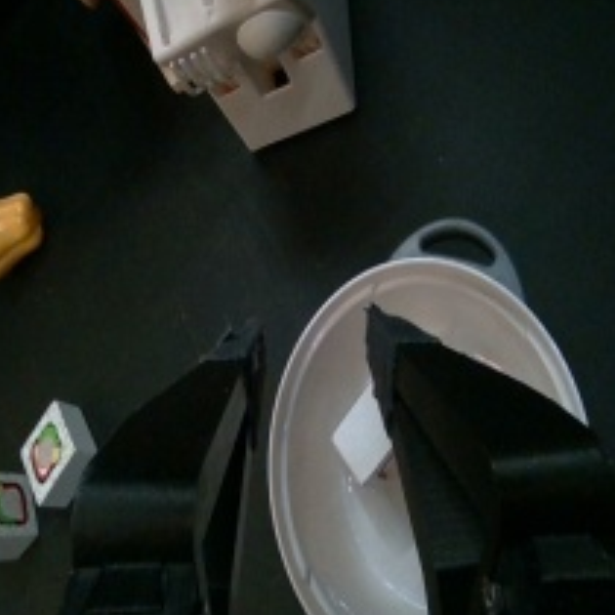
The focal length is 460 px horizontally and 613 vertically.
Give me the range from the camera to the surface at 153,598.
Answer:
From the lens, the surface at 153,598 is about 0.069 m away.
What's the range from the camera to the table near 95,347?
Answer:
Relative to the camera, the table near 95,347 sits at a depth of 0.325 m.
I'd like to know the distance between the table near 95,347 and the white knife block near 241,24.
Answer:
The straight-line distance between the table near 95,347 and the white knife block near 241,24 is 0.210 m.
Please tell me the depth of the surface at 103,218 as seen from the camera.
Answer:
From the viewpoint of this photo, the surface at 103,218 is 0.355 m away.
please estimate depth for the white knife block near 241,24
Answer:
The camera is separated from the white knife block near 241,24 by 0.200 m.
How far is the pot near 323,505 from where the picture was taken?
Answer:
The pot near 323,505 appears at a camera distance of 0.197 m.
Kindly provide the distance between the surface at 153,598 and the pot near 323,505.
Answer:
Measured in 3D, the distance from the surface at 153,598 to the pot near 323,505 is 0.135 m.
